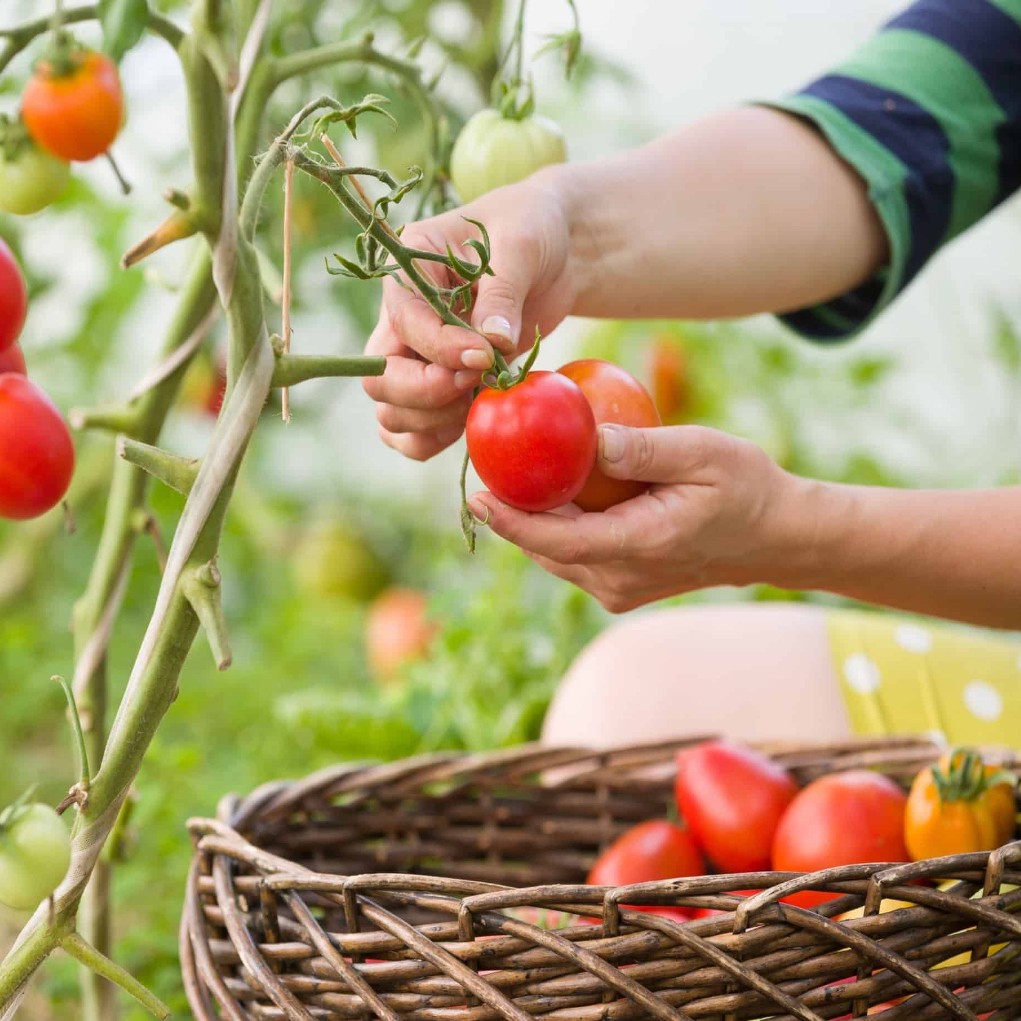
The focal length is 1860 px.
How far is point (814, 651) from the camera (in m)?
1.20
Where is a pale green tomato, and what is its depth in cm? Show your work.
Position in the image: (502, 151)
Edges: (451, 169), (560, 132)
Apparent size = sqrt((560 - 451)^2 + (169 - 132)^2) = 115 px
True size: about 5.2 cm
Distance = focal length * true size / apparent size = 1860 * 5.2 / 115 = 84.1 cm
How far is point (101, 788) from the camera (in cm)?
70.3
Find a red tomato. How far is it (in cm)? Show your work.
Position in the image: (610, 409)
Edges: (609, 362), (612, 503)
Apparent size = sqrt((612 - 609)^2 + (503 - 362)^2) = 141 px
True size: about 6.0 cm
Distance = focal length * true size / apparent size = 1860 * 6.0 / 141 = 79.1 cm
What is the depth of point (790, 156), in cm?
102.6
